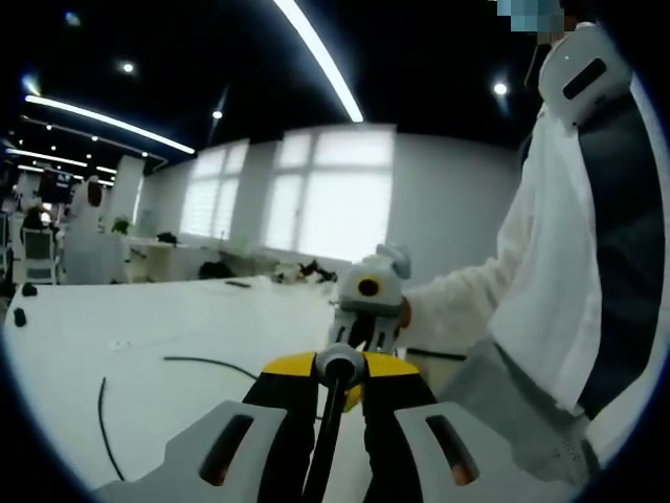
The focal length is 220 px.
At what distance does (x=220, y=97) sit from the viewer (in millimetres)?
2341

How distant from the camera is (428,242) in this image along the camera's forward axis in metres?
2.254

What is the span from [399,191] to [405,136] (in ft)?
2.369

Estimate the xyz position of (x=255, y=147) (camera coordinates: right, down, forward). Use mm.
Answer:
(-1270, -1640, 2991)

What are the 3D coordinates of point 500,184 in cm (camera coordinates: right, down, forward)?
(187.6, -78.2, 195.2)

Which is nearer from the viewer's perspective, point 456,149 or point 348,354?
point 348,354

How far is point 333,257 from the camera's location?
102.20 inches

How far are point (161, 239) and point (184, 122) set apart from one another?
215.6 cm

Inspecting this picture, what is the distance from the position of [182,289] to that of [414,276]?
213.5 cm

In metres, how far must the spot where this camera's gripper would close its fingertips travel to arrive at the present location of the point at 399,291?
0.150

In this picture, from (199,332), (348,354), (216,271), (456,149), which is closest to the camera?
(348,354)

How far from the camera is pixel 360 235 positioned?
2500mm

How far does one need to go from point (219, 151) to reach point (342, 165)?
2395 millimetres

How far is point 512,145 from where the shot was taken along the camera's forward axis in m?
1.852

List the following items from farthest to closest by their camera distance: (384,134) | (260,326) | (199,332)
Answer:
(384,134), (260,326), (199,332)

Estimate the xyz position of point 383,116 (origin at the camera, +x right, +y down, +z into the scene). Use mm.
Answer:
(583, -1732, 2395)

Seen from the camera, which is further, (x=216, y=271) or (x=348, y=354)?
(x=216, y=271)

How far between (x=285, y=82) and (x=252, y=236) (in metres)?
2.157

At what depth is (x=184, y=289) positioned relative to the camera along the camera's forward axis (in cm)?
91.4

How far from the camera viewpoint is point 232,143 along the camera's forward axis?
10.333 feet

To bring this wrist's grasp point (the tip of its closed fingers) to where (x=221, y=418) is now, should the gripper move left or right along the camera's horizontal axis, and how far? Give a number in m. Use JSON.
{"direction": "left", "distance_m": 0.040}

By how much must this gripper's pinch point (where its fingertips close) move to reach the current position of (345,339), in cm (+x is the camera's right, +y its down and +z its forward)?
(0.6, 4.0, 12.4)

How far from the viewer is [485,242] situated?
2032 mm

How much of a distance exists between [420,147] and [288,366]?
2.729 m

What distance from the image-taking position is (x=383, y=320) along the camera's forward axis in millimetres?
255

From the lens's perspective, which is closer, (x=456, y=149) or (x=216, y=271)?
(x=216, y=271)

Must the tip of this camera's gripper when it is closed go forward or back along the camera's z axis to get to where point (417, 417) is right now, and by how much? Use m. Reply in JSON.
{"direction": "back", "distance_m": 0.063}
